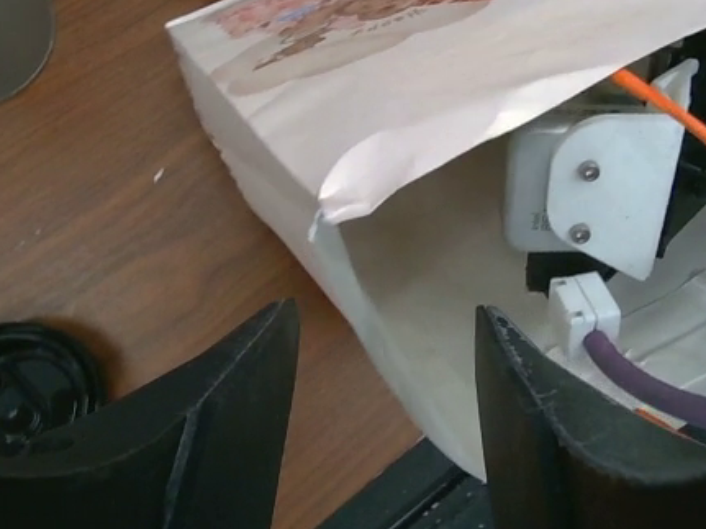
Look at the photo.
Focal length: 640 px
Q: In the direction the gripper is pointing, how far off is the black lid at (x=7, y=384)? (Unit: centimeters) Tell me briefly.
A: Around 7.6 cm to go.
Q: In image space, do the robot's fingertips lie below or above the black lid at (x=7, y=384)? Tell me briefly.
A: The robot's fingertips appear above the black lid at (x=7, y=384) in the 2D image.
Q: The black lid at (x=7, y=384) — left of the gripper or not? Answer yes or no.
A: Yes
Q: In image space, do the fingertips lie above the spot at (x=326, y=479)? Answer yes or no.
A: Yes.
